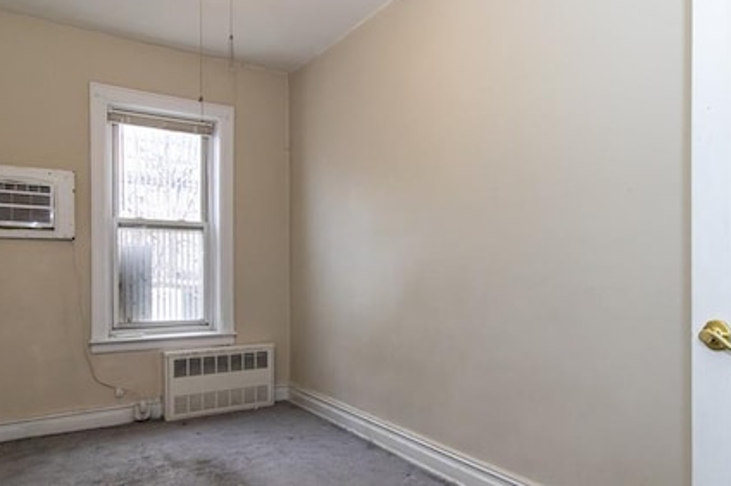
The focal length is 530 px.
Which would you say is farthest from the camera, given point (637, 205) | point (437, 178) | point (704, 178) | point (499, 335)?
point (437, 178)

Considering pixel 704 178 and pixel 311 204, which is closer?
pixel 704 178

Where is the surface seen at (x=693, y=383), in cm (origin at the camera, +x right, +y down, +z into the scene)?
(87, 37, 131)

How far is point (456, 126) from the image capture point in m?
2.65

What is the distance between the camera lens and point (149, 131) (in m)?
4.06

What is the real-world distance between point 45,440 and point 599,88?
3.73 m

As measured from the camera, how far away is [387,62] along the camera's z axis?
10.6ft

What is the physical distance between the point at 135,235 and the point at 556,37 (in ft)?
10.4

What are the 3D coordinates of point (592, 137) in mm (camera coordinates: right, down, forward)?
(869, -402, 1971)

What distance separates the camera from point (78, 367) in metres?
3.67

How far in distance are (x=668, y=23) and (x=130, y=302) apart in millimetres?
3680

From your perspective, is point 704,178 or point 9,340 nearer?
point 704,178

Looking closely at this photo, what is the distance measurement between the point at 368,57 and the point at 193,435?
8.86 ft

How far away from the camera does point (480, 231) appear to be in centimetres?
248

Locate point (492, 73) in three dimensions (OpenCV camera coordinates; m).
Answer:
(0.59, -0.78, 2.43)

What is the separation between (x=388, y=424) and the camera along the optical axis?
10.2 ft

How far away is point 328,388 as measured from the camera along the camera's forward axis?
3.85 metres

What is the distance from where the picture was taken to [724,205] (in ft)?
4.14

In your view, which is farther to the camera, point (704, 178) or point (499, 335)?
point (499, 335)

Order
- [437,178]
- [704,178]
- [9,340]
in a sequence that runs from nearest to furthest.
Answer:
[704,178] < [437,178] < [9,340]

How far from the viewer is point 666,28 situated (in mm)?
1751

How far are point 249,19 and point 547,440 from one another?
122 inches

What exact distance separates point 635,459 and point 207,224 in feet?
11.2
